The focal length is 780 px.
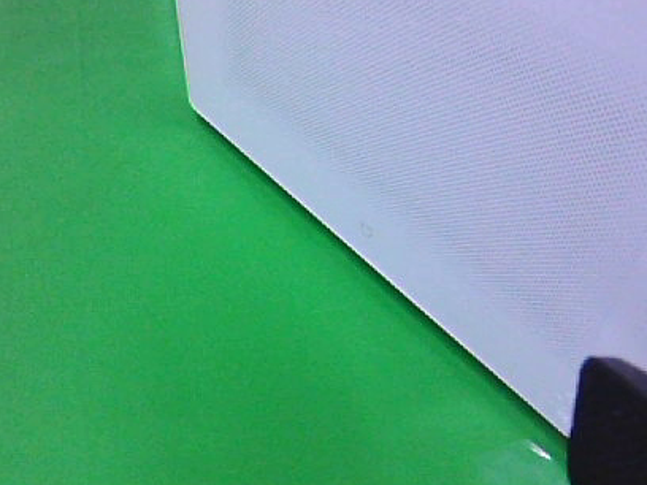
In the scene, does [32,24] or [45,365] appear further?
[32,24]

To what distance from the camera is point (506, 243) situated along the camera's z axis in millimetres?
344

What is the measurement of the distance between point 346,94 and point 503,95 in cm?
9.8

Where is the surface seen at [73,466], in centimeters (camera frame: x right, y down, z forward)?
(-12.2, 10.9, 38.0)

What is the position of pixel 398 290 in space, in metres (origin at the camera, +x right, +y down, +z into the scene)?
(0.042, 0.027, 0.450)

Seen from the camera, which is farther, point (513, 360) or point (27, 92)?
point (27, 92)

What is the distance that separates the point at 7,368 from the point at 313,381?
165 millimetres

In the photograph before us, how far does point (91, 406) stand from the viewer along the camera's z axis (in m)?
0.401

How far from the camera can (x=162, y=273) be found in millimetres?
457

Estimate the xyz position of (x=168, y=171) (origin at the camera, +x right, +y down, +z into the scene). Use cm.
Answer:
(-10.2, -4.7, 51.1)

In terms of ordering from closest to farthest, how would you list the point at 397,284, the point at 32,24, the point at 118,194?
the point at 397,284 → the point at 118,194 → the point at 32,24

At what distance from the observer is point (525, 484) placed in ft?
1.246

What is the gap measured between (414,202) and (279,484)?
0.489ft

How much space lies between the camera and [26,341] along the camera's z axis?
0.425 meters

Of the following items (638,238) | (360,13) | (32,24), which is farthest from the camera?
(32,24)

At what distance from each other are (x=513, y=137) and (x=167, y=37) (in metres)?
0.379

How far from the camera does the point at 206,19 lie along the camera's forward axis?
0.449 m

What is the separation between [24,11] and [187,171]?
244mm

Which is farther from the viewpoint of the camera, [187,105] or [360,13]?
[187,105]

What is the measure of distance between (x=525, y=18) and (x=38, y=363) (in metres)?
0.301

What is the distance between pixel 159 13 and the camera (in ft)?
2.059

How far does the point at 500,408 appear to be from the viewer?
405mm

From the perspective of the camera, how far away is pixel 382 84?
351mm
